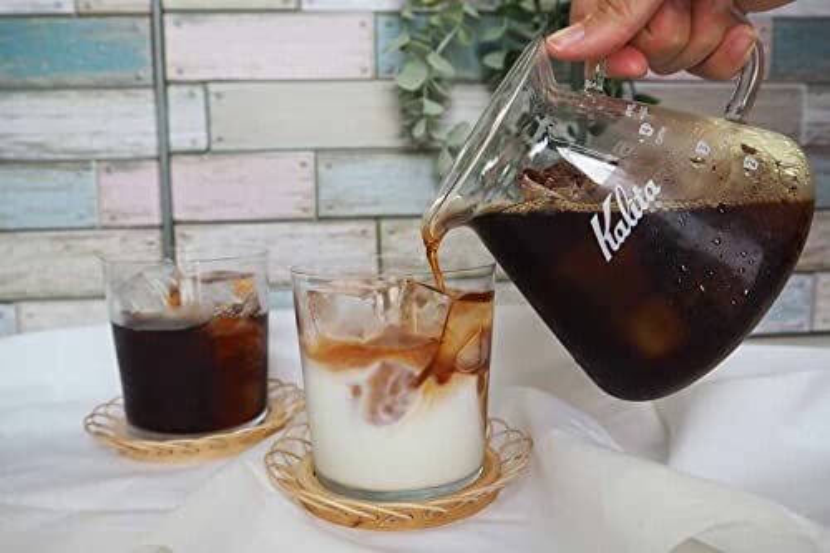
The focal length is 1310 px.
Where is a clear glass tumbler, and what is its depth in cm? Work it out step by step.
Location: (395, 376)
Opposite edges: (384, 258), (407, 499)
Apparent size = sqrt((407 - 384)^2 + (499 - 258)^2) = 242 px
Actual size ≈ 10.1 cm
Depth = focal length * actual size / apparent size = 1310 * 10.1 / 242 = 54.7 cm
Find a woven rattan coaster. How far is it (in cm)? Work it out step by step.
Location: (395, 513)
Opposite edges: (276, 484), (522, 470)
Apparent size = sqrt((522 - 276)^2 + (484 - 470)^2) = 246 px
Actual size ≈ 10.4 cm
Depth = focal length * actual size / apparent size = 1310 * 10.4 / 246 = 55.4 cm
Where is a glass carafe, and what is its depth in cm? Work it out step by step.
Location: (629, 223)
Opposite edges: (463, 150), (782, 286)
Apparent size = sqrt((782 - 463)^2 + (286 - 150)^2) = 347 px
Actual size ≈ 13.1 cm
Depth = focal length * actual size / apparent size = 1310 * 13.1 / 347 = 49.5 cm
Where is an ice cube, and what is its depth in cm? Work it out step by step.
Location: (347, 311)
Opposite edges: (301, 308), (384, 313)
Apparent size = sqrt((384 - 301)^2 + (313 - 308)^2) = 83 px
Actual size ≈ 3.5 cm
Depth = focal length * actual size / apparent size = 1310 * 3.5 / 83 = 55.2 cm
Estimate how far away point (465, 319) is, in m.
0.550
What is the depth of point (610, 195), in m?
0.486
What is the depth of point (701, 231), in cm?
48.1
